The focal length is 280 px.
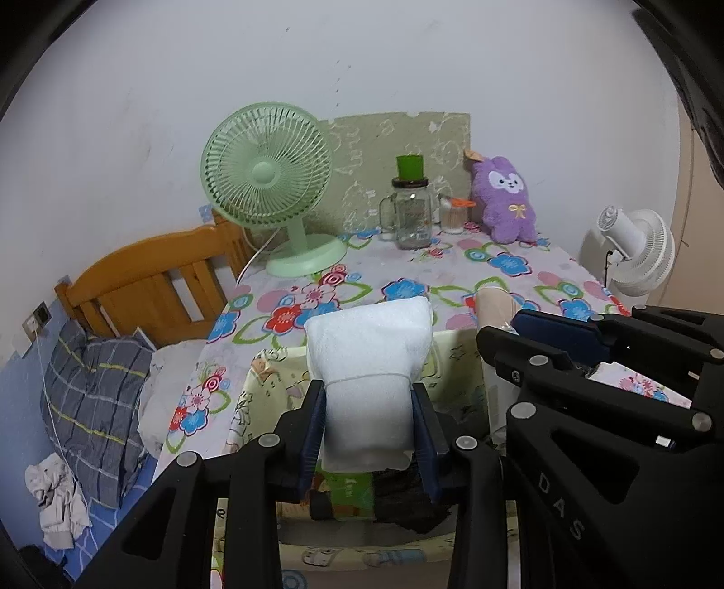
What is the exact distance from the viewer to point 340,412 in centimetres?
9.9

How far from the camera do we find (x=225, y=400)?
30.1 cm

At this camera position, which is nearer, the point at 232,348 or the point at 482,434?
the point at 482,434

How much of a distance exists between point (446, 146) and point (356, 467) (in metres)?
0.674

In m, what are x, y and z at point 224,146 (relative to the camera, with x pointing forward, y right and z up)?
(0.328, -0.215, 0.261)

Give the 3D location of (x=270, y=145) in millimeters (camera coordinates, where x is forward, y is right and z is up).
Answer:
(337, -138, 252)

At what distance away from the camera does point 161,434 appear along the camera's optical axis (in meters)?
0.364

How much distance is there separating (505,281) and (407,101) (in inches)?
17.59

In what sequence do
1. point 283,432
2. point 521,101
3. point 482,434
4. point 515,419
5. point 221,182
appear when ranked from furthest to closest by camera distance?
point 521,101 > point 221,182 > point 482,434 > point 283,432 > point 515,419

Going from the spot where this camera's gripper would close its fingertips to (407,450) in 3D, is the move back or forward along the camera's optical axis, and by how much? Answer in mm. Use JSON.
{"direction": "back", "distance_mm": 37}

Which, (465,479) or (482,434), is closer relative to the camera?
(465,479)

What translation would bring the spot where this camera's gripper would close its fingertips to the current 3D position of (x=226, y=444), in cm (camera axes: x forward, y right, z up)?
(1.9, -8.9, -4.7)

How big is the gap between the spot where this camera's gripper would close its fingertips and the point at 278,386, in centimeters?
12.0

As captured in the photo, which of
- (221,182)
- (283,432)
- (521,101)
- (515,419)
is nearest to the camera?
(515,419)

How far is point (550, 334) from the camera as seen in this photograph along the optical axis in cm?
10.7

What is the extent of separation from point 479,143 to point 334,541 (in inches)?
30.12

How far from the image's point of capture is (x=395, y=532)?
16.6 cm

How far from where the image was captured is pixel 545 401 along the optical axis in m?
0.069

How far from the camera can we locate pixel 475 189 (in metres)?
0.555

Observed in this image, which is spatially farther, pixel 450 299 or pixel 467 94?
pixel 467 94

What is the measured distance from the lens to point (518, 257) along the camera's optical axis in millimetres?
487

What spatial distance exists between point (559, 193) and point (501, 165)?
25.2 cm

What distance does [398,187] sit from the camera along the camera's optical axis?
19.04 inches

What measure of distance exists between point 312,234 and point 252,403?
1.694ft

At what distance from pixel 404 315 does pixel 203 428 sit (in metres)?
0.282

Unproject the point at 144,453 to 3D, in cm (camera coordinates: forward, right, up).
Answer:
(51.2, -60.3, -37.3)

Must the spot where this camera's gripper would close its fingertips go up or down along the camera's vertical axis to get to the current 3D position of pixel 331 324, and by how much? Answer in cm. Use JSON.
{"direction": "up", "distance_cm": 3.1}
